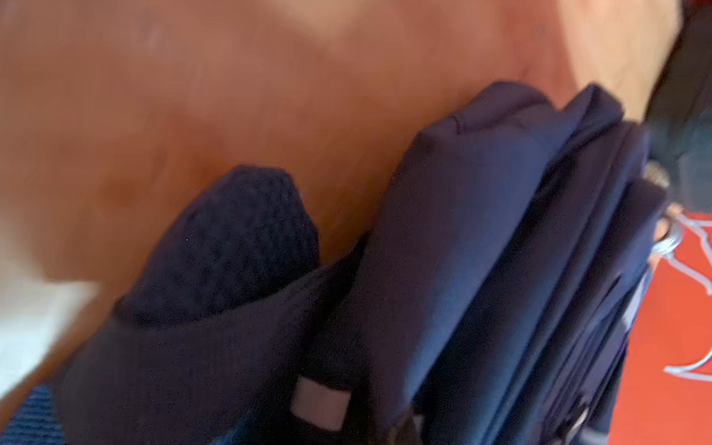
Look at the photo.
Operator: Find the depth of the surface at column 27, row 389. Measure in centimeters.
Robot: 9.7 cm.
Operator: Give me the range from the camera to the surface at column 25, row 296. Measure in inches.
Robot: Roughly 3.5 in.
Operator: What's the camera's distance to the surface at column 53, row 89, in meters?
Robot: I'd say 0.079 m.
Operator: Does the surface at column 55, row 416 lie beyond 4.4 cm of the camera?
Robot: Yes
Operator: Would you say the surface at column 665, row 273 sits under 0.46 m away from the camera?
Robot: No
